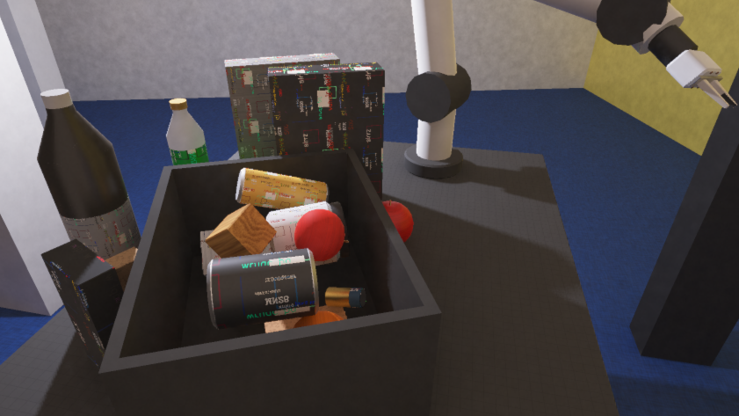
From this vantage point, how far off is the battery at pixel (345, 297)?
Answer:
23.6 inches.
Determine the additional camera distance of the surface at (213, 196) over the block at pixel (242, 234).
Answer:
7.1 inches.
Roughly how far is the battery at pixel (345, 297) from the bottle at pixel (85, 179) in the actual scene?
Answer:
14.4 inches.
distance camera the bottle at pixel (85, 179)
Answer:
22.7 inches.
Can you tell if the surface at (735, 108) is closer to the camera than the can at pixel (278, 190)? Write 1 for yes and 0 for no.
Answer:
0
